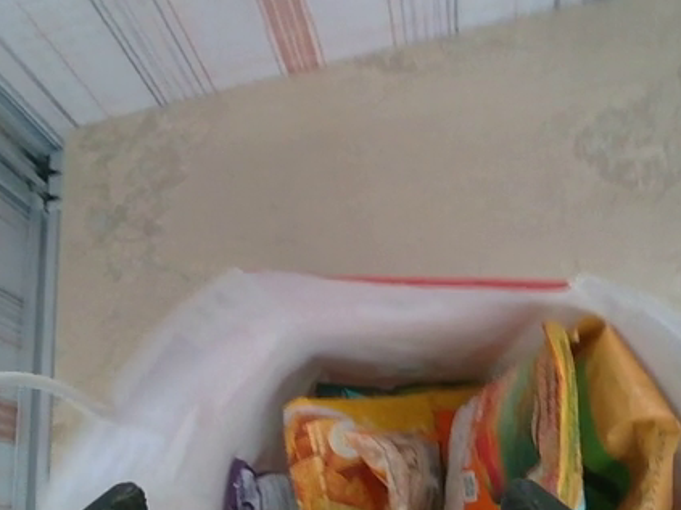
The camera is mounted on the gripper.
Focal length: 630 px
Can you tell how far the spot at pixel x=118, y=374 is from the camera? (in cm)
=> Roughly 49.4 centimeters from the viewpoint.
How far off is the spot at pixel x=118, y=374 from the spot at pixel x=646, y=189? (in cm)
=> Estimated: 43.5 centimeters.
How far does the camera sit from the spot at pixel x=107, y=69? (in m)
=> Its depth is about 0.556 meters.
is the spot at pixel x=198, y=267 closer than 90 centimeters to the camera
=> yes
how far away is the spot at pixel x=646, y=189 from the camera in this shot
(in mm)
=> About 484 millimeters from the camera.
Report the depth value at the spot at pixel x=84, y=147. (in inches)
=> About 23.6 inches.
